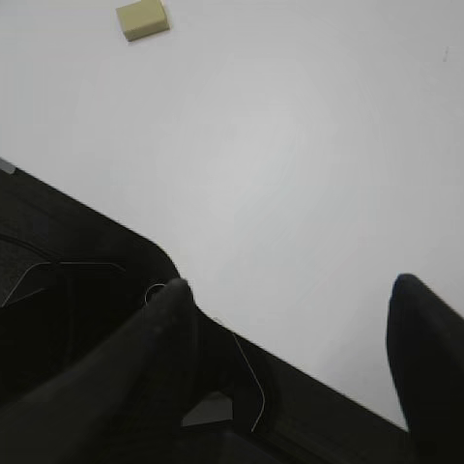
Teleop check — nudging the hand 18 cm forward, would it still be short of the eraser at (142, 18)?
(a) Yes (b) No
a
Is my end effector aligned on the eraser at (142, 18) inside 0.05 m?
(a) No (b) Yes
a
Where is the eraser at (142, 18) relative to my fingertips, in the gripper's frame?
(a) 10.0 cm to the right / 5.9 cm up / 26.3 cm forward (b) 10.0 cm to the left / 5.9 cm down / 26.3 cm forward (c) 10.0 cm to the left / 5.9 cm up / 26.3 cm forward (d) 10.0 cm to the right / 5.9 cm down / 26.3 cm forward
c
